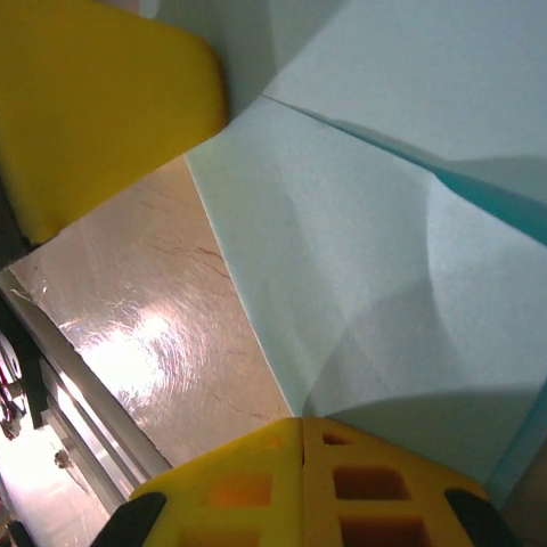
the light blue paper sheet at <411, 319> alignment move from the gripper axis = 1.6 cm to the right, 3.7 cm up
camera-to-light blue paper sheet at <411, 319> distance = 6.7 cm
